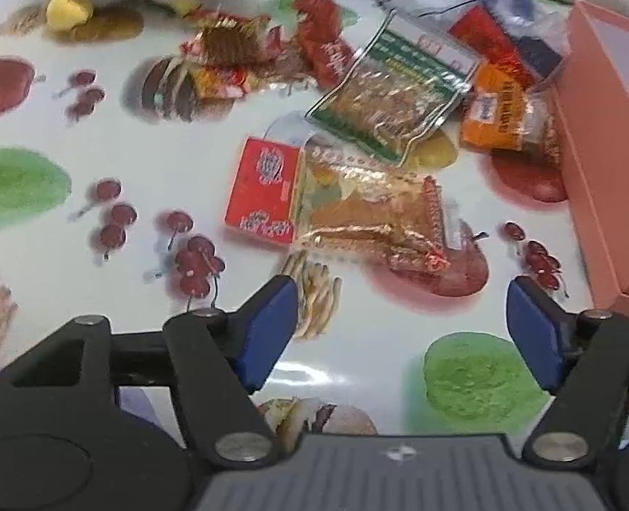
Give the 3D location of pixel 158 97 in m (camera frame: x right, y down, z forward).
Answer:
(-0.136, -0.129, 0.429)

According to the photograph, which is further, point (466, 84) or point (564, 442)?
point (466, 84)

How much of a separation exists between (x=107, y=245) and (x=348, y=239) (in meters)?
0.163

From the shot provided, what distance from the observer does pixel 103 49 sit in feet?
1.470

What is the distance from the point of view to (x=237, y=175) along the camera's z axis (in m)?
0.376

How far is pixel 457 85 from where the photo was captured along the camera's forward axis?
0.452m

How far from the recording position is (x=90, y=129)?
38.8 cm

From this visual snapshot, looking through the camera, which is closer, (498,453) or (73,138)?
(498,453)

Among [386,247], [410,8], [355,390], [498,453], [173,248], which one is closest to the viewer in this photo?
[498,453]

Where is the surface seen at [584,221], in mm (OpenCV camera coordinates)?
(228, -23, 414)

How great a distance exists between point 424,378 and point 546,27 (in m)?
0.396

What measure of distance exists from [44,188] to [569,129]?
1.504 ft

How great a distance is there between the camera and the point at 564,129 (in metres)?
0.465

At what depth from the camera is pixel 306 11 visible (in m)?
0.489

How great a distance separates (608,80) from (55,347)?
1.517ft

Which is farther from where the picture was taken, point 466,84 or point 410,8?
point 410,8

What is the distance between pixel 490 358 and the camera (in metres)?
0.333

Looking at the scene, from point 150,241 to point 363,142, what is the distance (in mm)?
197

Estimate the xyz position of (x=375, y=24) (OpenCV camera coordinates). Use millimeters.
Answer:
(65, -259, 561)

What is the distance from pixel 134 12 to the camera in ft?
1.608

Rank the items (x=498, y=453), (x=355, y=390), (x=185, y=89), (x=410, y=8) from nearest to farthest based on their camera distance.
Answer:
(x=498, y=453) → (x=355, y=390) → (x=185, y=89) → (x=410, y=8)

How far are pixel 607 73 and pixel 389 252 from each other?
0.259 meters

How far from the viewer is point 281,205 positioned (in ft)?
1.223
